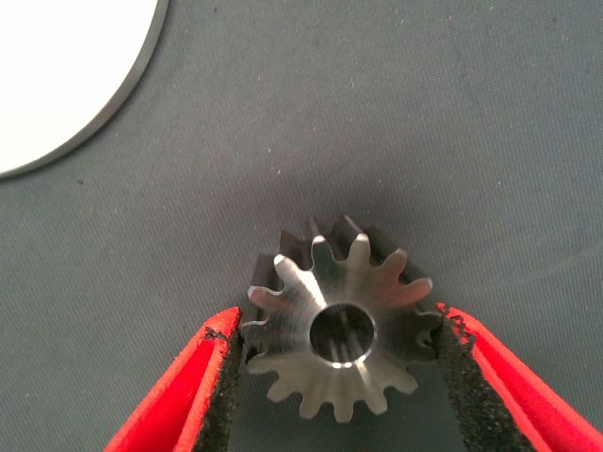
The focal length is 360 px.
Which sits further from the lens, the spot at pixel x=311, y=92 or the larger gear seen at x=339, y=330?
The spot at pixel x=311, y=92
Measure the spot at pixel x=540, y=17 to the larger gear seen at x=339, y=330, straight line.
About 4.2 inches
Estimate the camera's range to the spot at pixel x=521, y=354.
About 5.0 inches
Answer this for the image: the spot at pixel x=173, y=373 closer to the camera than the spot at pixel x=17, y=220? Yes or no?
Yes
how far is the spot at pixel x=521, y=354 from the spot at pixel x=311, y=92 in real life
About 4.6 inches
